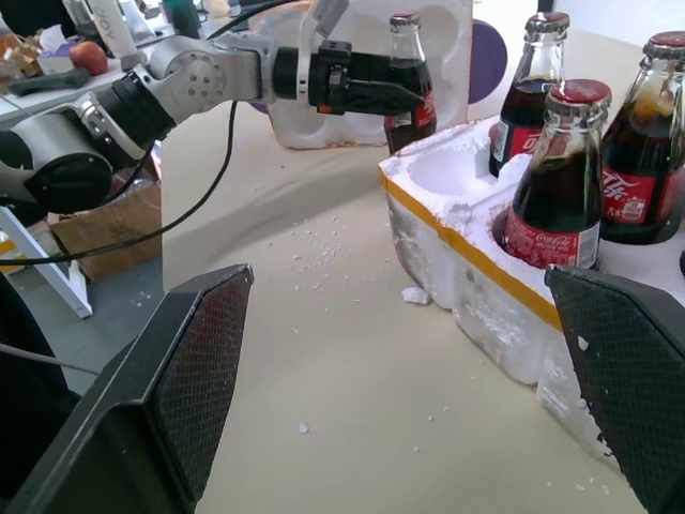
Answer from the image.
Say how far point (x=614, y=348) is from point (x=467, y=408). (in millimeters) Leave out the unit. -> 226
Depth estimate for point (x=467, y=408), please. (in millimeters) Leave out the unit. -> 282
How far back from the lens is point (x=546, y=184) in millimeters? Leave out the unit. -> 221
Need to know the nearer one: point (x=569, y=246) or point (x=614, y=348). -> point (x=614, y=348)
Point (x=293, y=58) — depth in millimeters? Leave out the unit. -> 378
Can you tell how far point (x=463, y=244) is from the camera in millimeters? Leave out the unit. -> 252
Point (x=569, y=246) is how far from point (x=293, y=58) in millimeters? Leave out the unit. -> 281
